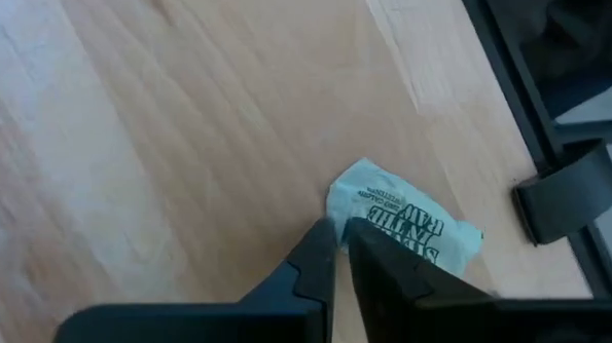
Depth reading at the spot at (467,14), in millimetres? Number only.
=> 119
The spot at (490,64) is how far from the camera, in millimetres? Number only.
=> 121
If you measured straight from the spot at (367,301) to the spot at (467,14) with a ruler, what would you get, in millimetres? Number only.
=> 105
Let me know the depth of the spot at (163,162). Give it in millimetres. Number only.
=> 84
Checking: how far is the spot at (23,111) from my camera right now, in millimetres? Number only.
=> 76
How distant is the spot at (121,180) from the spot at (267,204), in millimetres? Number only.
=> 37
